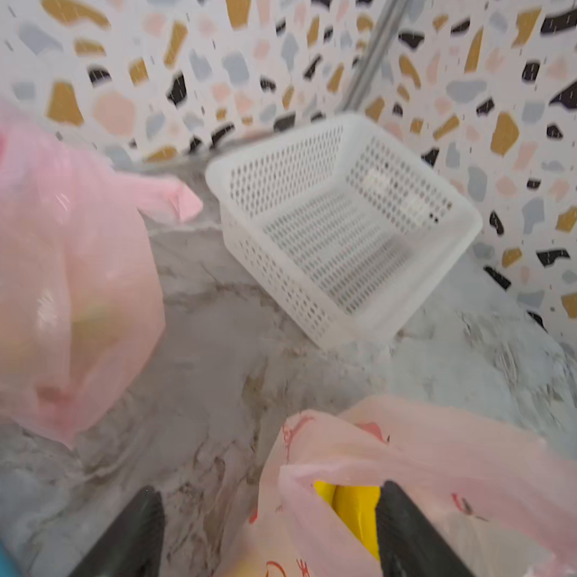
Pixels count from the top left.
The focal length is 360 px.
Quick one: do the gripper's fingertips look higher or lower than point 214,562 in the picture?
In the picture, the gripper's fingertips appear higher than point 214,562.
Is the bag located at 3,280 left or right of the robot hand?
That's left.
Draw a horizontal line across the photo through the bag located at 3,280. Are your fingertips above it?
No.
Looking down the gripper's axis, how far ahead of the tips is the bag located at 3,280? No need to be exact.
5 in forward.
